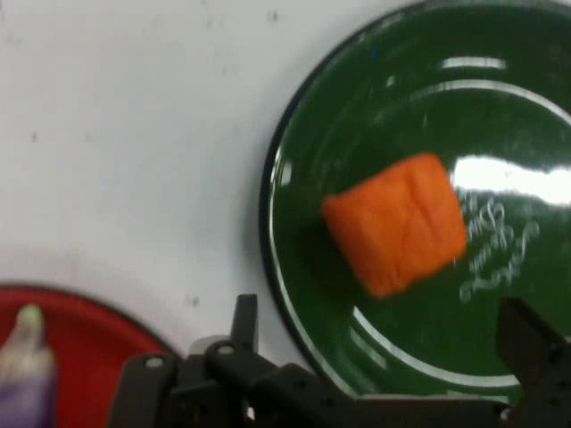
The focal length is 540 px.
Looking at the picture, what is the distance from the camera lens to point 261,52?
0.30 meters

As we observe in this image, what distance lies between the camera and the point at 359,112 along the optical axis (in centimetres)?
28.5

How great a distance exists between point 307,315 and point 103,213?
124 mm

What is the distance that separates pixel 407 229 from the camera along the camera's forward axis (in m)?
0.23

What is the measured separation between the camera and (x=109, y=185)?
0.29 meters

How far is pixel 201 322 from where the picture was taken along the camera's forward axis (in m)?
0.28

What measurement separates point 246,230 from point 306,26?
0.12 m

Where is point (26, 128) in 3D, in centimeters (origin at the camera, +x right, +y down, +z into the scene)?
(-14.3, -4.7, 30.1)

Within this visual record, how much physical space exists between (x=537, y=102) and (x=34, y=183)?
0.28m

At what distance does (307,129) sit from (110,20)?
134 millimetres

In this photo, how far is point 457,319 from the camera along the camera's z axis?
0.28 meters

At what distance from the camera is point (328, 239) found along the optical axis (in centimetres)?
27.6

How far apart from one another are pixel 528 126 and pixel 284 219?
0.468 feet

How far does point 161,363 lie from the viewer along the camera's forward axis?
4.83 inches

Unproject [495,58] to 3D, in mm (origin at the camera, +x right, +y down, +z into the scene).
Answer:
(113, -84, 293)

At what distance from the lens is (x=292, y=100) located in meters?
0.28

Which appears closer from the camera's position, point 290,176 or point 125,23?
point 290,176

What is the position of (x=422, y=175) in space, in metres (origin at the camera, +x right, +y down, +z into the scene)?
(0.058, -0.016, 0.231)

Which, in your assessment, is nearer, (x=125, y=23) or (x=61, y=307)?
(x=61, y=307)

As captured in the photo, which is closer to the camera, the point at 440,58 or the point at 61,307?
the point at 61,307

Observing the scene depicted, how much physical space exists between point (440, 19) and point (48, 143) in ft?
0.72
